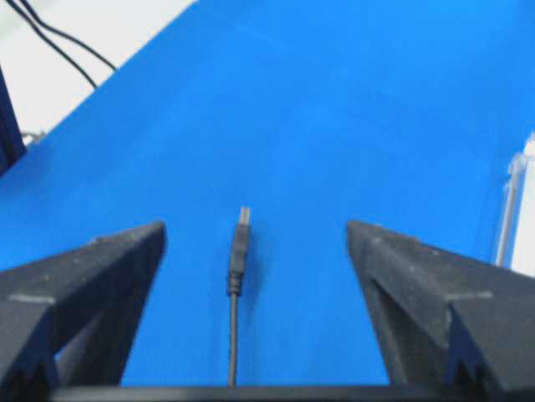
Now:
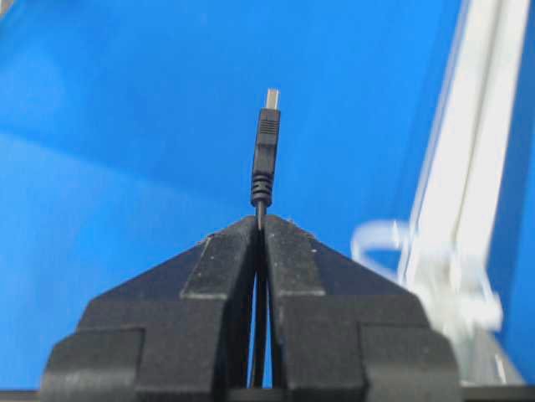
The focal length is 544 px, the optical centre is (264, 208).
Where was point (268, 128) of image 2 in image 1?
moved
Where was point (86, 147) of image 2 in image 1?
out of view
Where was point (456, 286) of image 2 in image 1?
out of view
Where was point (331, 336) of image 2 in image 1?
on the gripper
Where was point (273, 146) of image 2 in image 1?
moved
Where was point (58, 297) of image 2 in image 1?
out of view
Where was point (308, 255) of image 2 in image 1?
on the gripper
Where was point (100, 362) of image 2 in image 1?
on the gripper
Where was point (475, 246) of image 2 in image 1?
out of view
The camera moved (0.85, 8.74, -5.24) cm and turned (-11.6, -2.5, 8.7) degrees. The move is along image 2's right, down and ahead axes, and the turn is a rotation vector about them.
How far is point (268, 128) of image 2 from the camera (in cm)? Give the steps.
In image 1: it moved, so can't triangulate
Depth: about 16.7 cm
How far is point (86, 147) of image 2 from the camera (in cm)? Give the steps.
In image 1: out of view, so can't triangulate
Depth: about 27.6 cm
